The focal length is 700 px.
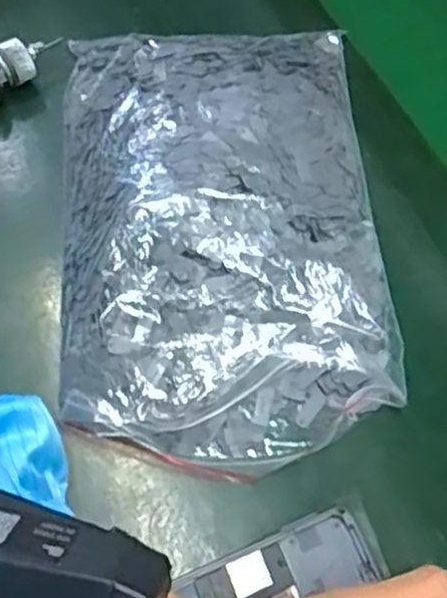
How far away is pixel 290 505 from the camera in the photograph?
35.2cm

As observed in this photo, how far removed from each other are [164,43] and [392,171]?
172 millimetres

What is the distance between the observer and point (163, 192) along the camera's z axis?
0.39m

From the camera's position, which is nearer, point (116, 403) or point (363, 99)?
point (116, 403)

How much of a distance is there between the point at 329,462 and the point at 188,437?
0.07 m

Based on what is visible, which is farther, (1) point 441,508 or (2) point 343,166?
(2) point 343,166

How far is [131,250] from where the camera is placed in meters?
0.37

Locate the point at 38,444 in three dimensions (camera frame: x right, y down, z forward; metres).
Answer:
(-0.071, 0.055, 0.272)

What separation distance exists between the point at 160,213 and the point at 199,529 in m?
0.16

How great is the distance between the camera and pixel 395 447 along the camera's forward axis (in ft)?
1.23

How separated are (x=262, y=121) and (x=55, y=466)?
23.9 centimetres

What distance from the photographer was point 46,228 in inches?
15.74

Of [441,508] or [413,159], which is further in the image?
[413,159]

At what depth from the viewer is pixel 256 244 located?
385 mm

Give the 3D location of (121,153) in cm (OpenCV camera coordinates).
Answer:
(-6.0, -8.5, 40.4)

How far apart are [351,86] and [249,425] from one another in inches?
9.70

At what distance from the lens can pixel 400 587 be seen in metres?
0.27

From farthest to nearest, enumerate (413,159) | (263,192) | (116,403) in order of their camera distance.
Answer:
(413,159) > (263,192) > (116,403)

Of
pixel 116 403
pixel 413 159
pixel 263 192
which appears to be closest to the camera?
pixel 116 403

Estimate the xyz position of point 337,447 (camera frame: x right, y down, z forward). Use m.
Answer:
(0.059, 0.076, 0.367)

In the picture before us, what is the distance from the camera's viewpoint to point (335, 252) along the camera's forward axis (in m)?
0.40

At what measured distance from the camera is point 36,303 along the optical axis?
383 mm

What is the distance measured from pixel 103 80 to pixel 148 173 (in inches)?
3.73
